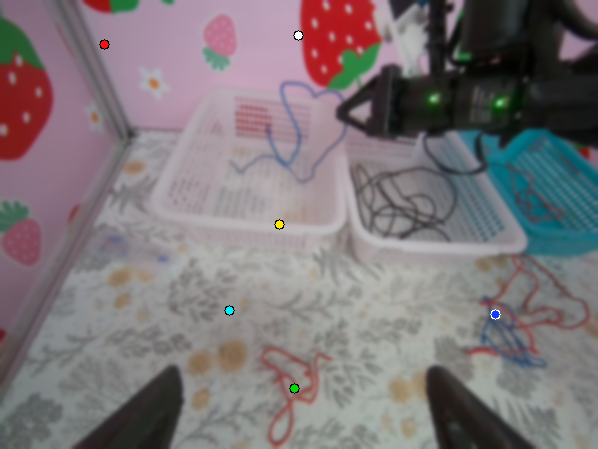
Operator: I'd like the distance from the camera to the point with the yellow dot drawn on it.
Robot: It's 32.8 centimeters away.
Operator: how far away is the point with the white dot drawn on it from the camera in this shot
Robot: 52.3 centimeters.
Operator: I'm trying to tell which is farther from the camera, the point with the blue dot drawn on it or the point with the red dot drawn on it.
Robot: That would be the point with the red dot drawn on it.
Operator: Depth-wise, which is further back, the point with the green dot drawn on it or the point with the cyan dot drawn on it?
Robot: The point with the cyan dot drawn on it, I'd say.
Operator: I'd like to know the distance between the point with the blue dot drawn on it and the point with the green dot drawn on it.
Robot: ~34.2 centimeters
